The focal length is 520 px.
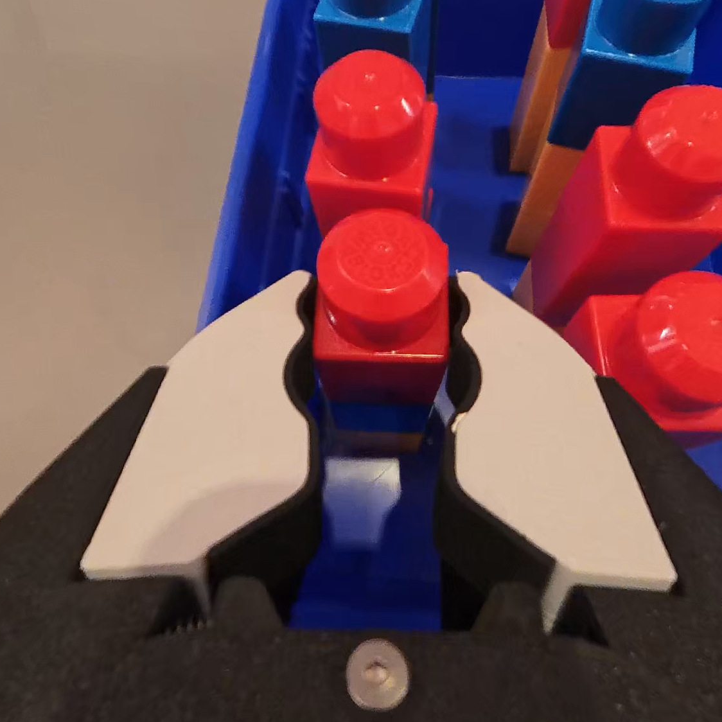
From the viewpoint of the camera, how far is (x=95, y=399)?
24.3cm

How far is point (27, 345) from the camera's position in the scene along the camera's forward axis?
0.832 ft

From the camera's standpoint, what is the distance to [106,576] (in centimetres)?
6.5

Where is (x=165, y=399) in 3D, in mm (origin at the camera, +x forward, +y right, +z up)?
(88, -32, -6)

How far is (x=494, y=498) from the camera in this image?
0.07m

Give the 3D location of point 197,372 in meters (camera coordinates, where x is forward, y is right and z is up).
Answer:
(0.093, -0.029, -0.001)

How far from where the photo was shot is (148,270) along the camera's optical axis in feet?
0.86

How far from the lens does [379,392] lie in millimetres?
139

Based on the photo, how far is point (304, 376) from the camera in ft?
0.35

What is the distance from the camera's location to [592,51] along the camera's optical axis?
139mm

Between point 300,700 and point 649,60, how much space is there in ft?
0.56

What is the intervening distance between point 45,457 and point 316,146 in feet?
0.62

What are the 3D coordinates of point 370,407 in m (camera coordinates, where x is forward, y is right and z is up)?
(0.152, 0.003, -0.013)

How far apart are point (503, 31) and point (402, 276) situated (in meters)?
0.23

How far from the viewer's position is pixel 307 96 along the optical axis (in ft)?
0.66
